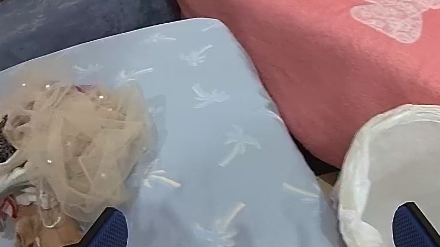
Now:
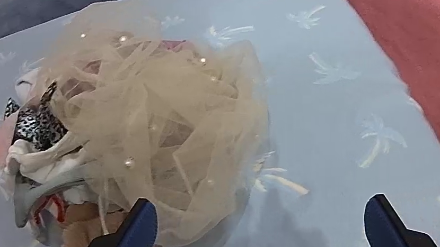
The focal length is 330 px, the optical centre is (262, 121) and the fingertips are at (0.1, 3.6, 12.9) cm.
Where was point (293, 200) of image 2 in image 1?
[170, 192]
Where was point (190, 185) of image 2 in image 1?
[89, 178]
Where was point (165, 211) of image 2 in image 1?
[75, 194]
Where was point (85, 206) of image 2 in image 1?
[31, 205]
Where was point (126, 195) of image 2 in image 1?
[54, 189]
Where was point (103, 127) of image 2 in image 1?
[36, 145]
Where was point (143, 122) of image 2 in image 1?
[60, 140]
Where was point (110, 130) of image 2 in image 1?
[41, 147]
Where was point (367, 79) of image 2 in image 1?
[234, 100]
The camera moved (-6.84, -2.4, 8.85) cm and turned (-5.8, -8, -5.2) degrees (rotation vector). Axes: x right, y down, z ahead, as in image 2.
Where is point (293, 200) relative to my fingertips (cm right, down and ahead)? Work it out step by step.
In image 1: (170, 192)
Lens distortion: too large to triangulate
Depth ~ 21.5 cm
Right of the camera ~ 2.1 cm
Down from the camera ~ 5.3 cm
Offset = (right, down, depth) - fingertips = (2.1, 5.3, 21.5) - (0.1, 3.6, 12.9) = (2.0, 1.7, 8.6) cm
Is that point where the fingertips would close? no
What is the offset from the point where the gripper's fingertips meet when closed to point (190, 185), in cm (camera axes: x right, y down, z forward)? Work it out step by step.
In image 1: (89, 178)
Lens distortion: too large to triangulate
Depth ~ 16.6 cm
Right of the camera ~ -3.8 cm
Down from the camera ~ 3.3 cm
Offset = (right, down, depth) - fingertips = (-3.8, 3.3, 16.6) - (0.1, 3.6, 12.9) = (-3.9, -0.3, 3.7) cm
Is that point where the fingertips would close? no
